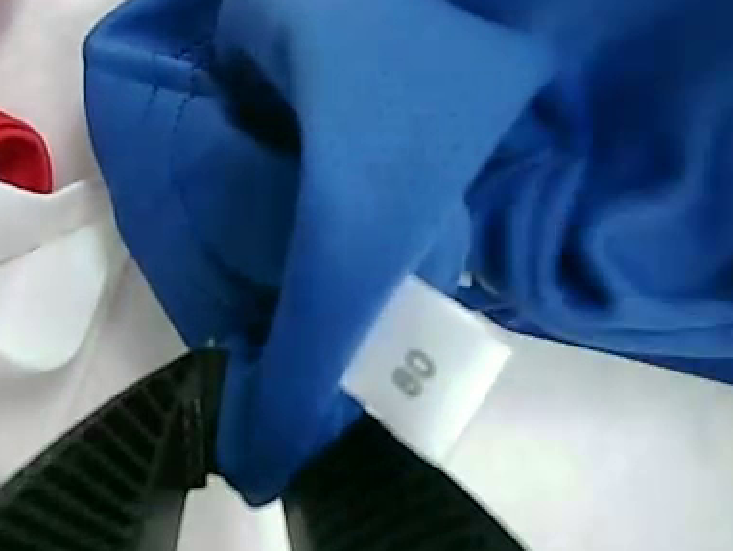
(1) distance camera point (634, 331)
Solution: 5.5 inches
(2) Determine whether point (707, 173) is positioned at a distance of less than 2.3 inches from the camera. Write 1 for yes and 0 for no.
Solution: 0
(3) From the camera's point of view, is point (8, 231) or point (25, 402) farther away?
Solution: point (25, 402)
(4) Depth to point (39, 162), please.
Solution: 6.3 inches
